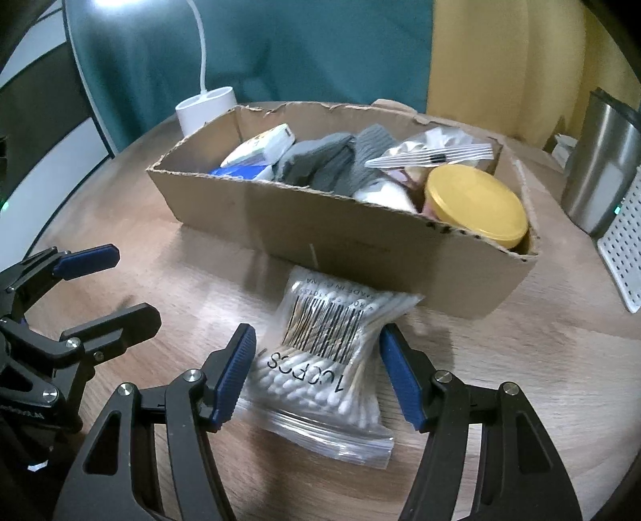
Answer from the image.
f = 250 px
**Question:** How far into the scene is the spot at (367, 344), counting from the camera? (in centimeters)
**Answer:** I'd estimate 10.1cm.

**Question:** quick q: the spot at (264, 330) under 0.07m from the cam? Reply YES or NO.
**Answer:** NO.

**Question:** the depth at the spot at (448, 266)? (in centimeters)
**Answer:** It's about 9.7cm away.

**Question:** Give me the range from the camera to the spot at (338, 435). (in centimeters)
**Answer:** 8.3cm from the camera.

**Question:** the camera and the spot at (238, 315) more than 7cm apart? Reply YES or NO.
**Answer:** YES.

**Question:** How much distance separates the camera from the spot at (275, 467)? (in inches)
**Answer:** Approximately 3.6in.

